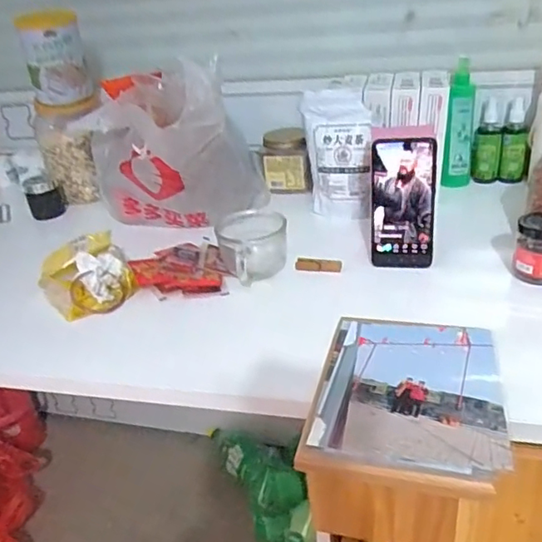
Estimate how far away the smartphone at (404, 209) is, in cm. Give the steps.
Edge pixels: (404, 137), (402, 267)
Actual size across the view ~ 16.5 cm
Size in the image = sqrt((404 - 402)**2 + (267 - 137)**2) = 130 px
Focal length ~ 550 px
Distance from the camera = focal length * actual size / size in the image = 550 * 16.5 / 130 = 69.8 cm
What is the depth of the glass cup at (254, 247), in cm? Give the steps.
Edge pixels: (247, 210), (247, 285)
Actual size across the view ~ 9.8 cm
Size in the image = 285 - 210 = 75 px
Distance from the camera = focal length * actual size / size in the image = 550 * 9.8 / 75 = 71.9 cm
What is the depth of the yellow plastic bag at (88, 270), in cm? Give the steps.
Edge pixels: (48, 301), (125, 256)
Actual size across the view ~ 11.8 cm
Size in the image = sqrt((125 - 48)**2 + (301 - 256)**2) = 89 px
Distance from the camera = focal length * actual size / size in the image = 550 * 11.8 / 89 = 72.9 cm
